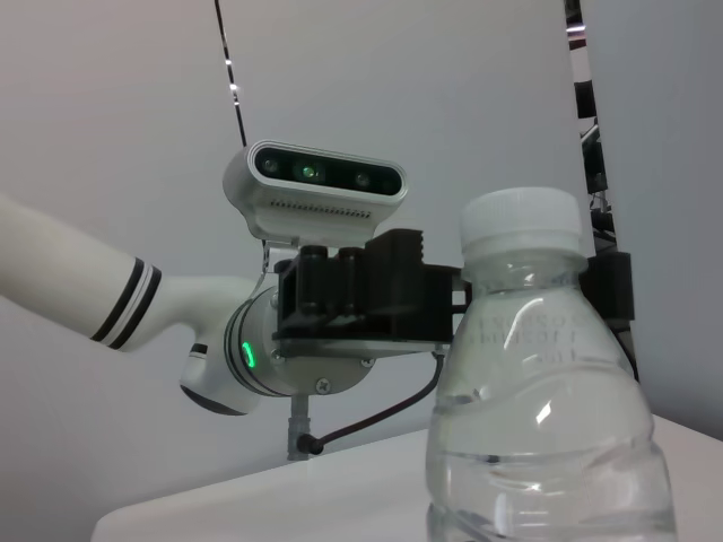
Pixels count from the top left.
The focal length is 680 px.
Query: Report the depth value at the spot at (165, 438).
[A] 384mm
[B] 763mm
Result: B
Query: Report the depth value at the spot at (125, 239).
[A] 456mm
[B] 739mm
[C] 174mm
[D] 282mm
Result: B
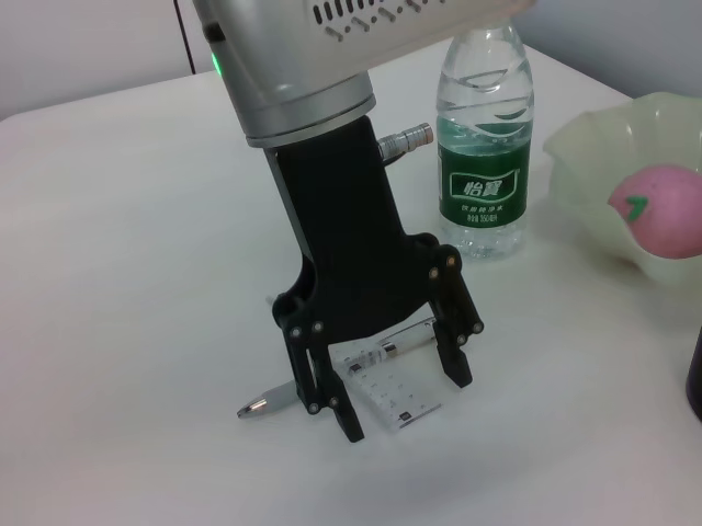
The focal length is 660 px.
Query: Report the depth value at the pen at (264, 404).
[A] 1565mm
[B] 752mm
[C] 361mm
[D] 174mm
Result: C
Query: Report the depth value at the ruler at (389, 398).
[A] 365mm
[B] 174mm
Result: A
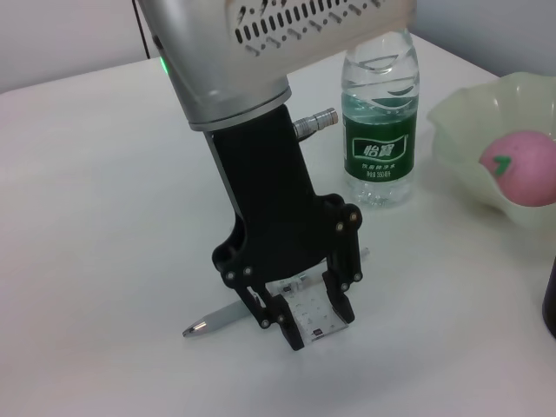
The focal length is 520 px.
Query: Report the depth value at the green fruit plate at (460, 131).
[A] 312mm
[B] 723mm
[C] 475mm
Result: C
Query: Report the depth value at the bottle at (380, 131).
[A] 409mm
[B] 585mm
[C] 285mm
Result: A
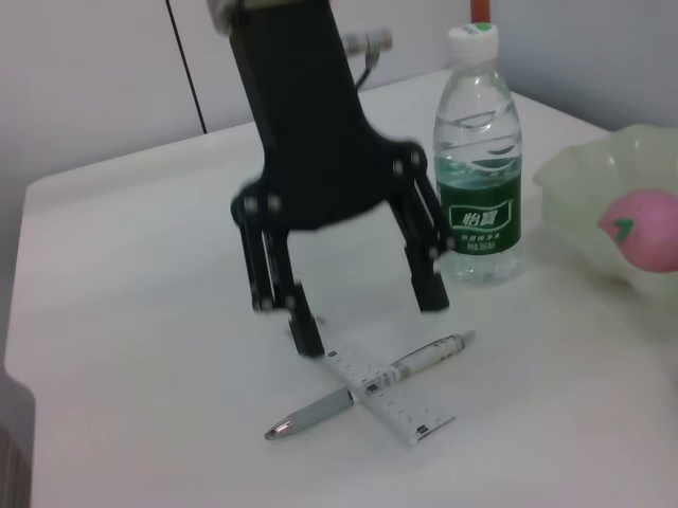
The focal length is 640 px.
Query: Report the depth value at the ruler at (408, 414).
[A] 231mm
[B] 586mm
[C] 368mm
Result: C
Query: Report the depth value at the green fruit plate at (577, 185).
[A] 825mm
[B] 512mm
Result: B
